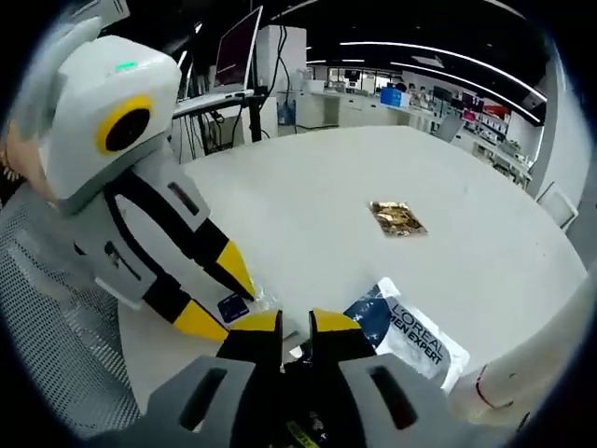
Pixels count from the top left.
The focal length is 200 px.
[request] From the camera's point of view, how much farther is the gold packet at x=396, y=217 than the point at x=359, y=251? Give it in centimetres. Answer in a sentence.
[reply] From the viewpoint, the gold packet at x=396, y=217 is farther than the point at x=359, y=251 by approximately 4.0 cm.
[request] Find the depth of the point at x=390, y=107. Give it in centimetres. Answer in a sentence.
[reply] The camera is separated from the point at x=390, y=107 by 188.3 cm.
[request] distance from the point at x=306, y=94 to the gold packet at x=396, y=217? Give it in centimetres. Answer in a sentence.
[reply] The real-world distance between the point at x=306, y=94 and the gold packet at x=396, y=217 is approximately 349.8 cm.
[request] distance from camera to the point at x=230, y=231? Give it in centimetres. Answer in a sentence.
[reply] The picture puts the point at x=230, y=231 at a depth of 20.8 cm.
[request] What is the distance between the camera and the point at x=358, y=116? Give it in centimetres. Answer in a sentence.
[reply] The distance between the lens and the point at x=358, y=116 is 231.2 cm.
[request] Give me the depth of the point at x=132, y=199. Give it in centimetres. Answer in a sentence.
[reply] In this image, the depth of the point at x=132, y=199 is roughly 8.7 cm.
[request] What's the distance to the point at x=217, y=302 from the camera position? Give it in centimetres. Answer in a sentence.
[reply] The camera is separated from the point at x=217, y=302 by 14.2 cm.
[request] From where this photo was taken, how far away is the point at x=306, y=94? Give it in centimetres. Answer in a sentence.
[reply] The distance from the camera to the point at x=306, y=94 is 290.9 cm.
